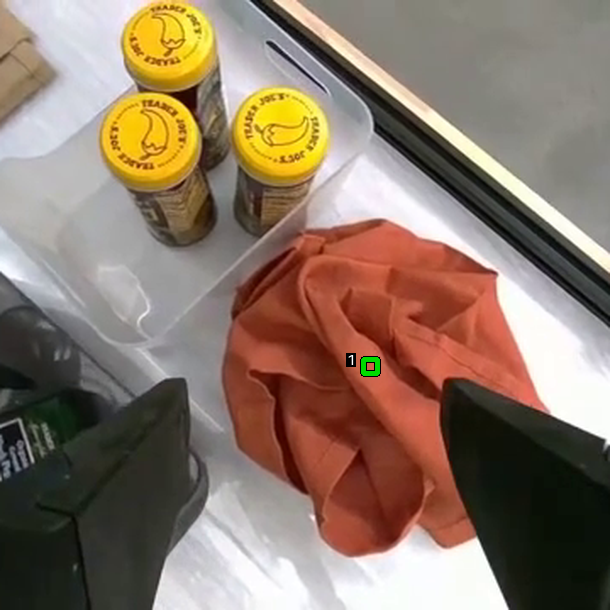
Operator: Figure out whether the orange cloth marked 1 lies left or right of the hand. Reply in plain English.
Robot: The lateral correction needed for the orange cloth marked 1 is to the right.
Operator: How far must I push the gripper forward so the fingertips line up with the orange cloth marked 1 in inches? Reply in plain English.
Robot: The approach depth from the fingertips to the orange cloth marked 1 is about 6.4 inches.
